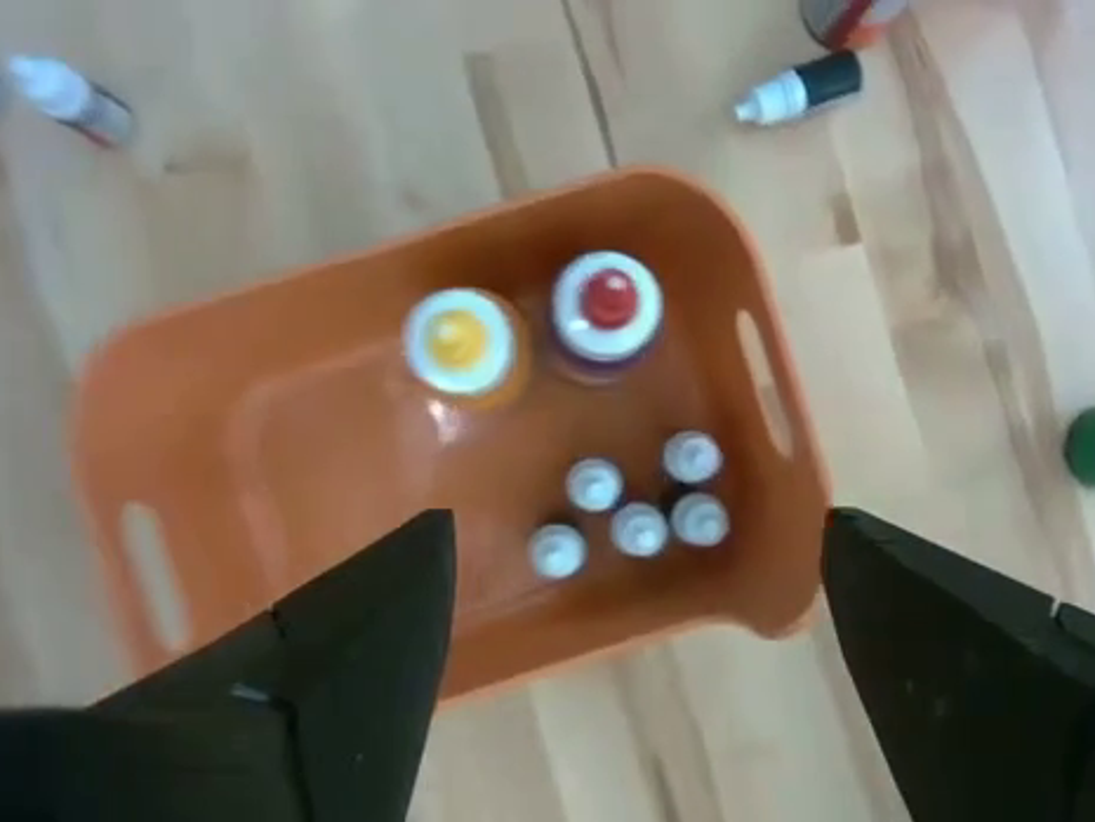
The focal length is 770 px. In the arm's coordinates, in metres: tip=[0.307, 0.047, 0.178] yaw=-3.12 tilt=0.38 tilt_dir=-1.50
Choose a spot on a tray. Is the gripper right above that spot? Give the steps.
Tray: at (260, 448)
Spot straight below the gripper: (625, 485)
Error right in the image ≈ -0.137 m
Error up in the image ≈ 0.012 m
Image right, in the arm's axes = (cos(yaw), sin(yaw)) = (cos(-3.12), sin(-3.12)) = (-1.000, -0.022)
Image up, in the arm's axes = (-sin(yaw), cos(yaw)) = (0.022, -1.000)
Move = error right · image right + error up · image up = -0.137 · (-1.000, -0.022) + 0.012 · (0.022, -1.000) = (0.137, -0.009) m
Target = tip + move = (0.307, 0.047) + (0.137, -0.009) = (0.444, 0.038) m
Length of the move = √(0.137² + (-0.009)²) = 0.137 m
Lined up (within 0.02 m)? 0.137 ≥ 0.02, so no
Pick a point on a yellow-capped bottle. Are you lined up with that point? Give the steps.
Yellow-capped bottle: at (458, 337)
Spot straight below the gripper: (625, 485)
Error right in the image ≈ -0.044 m
Error up in the image ≈ 0.041 m
Image right, in the arm's axes = (cos(yaw), sin(yaw)) = (cos(-3.12), sin(-3.12)) = (-1.000, -0.022)
Image up, in the arm's axes = (-sin(yaw), cos(yaw)) = (0.022, -1.000)
Move = error right · image right + error up · image up = -0.044 · (-1.000, -0.022) + 0.041 · (0.022, -1.000) = (0.045, -0.040) m
Target = tip + move = (0.307, 0.047) + (0.045, -0.040) = (0.352, 0.007) m
Length of the move = √(0.045² + (-0.040)²) = 0.060 m
Lined up (within 0.02 m)? 0.060 ≥ 0.02, so no
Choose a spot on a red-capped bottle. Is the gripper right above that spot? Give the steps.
Red-capped bottle: at (604, 300)
Spot straight below the gripper: (625, 485)
Error right in the image ≈ -0.008 m
Error up in the image ≈ 0.051 m
Image right, in the arm's axes = (cos(yaw), sin(yaw)) = (cos(-3.12), sin(-3.12)) = (-1.000, -0.022)
Image up, in the arm's axes = (-sin(yaw), cos(yaw)) = (0.022, -1.000)
Move = error right · image right + error up · image up = -0.008 · (-1.000, -0.022) + 0.051 · (0.022, -1.000) = (0.009, -0.051) m
Target = tip + move = (0.307, 0.047) + (0.009, -0.051) = (0.316, -0.004) m
Length of the move = √(0.009² + (-0.051)²) = 0.052 m
Lined up (within 0.02 m)? 0.052 ≥ 0.02, so no
